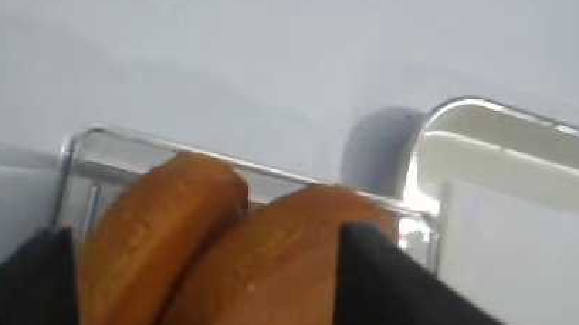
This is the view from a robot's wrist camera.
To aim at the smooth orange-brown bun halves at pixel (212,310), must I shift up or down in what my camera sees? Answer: down
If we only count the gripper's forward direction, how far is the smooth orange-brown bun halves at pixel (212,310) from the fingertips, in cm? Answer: 6.2 cm
